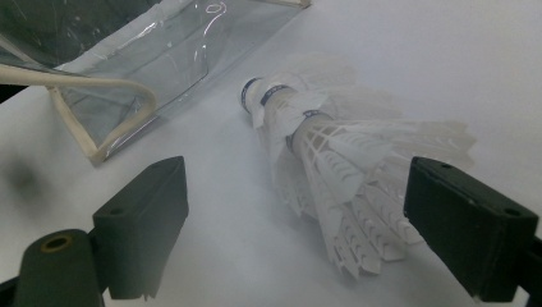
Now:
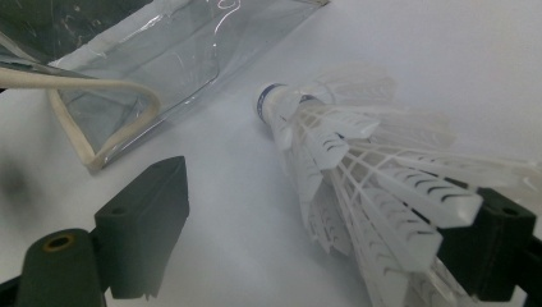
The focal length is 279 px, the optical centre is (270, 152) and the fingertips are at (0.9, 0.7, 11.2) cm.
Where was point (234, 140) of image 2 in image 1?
[222, 130]
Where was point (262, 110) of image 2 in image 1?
[245, 101]
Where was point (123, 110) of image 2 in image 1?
[122, 109]
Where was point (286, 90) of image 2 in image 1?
[264, 80]
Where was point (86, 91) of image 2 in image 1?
[88, 94]
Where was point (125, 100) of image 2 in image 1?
[124, 100]
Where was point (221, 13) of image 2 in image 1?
[210, 18]
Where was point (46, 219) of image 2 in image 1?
[54, 208]
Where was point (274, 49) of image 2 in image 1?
[259, 48]
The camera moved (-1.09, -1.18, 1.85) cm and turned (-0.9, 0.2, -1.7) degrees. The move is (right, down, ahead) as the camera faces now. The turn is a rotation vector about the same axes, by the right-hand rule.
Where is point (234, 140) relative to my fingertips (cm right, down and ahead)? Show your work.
Same point in image 1: (222, 130)
Lens distortion: small
With the camera's turn undone = (222, 130) rotated by (0.9, -0.2, 1.7) degrees = (222, 124)
Parallax in y = 124 - 140 = -16 px
Pixels from centre = 124 - 152 = -28 px
Depth = (focal length × move down - pixels from centre × move ahead) / parallax = (279 × (-1.18) - (-28) × 1.85) / (-16) = (-329.22 - (-51.8)) / (-16) = -277.42 / (-16) = 17.3 cm
Right of the camera = (x - centre x) × depth / focal length = (234 - 270) × 17.3 / 279 = -2.2 cm
Down from the camera = (y - centre y) × depth / focal length = (140 - 152) × 17.3 / 279 = -0.7 cm
Offset = (right, down, depth) - fingertips = (-2.2, -0.7, 17.3) - (0.9, 0.7, 11.2) = (-3.1, -1.4, 6.1) cm
Between the fingers? no
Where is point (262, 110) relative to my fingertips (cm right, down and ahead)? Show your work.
Same point in image 1: (245, 101)
Lens distortion: small
With the camera's turn undone = (245, 101) rotated by (0.9, -0.2, 1.7) degrees = (246, 96)
Parallax in x = 246 - 262 = -16 px
Pixels from centre = 246 - 270 = -24 px
Depth = (focal length × move right - pixels from centre × move ahead) / parallax = (279 × (-1.09) - (-24) × 1.85) / (-16) = (-304.11 - (-44.4)) / (-16) = -259.71 / (-16) = 16.2 cm
Right of the camera = (x - centre x) × depth / focal length = (262 - 270) × 16.2 / 279 = -0.5 cm
Down from the camera = (y - centre y) × depth / focal length = (110 - 152) × 16.2 / 279 = -2.4 cm
Offset = (right, down, depth) - fingertips = (-0.5, -2.4, 16.2) - (0.9, 0.7, 11.2) = (-1.4, -3.1, 5.0) cm
Between the fingers? no
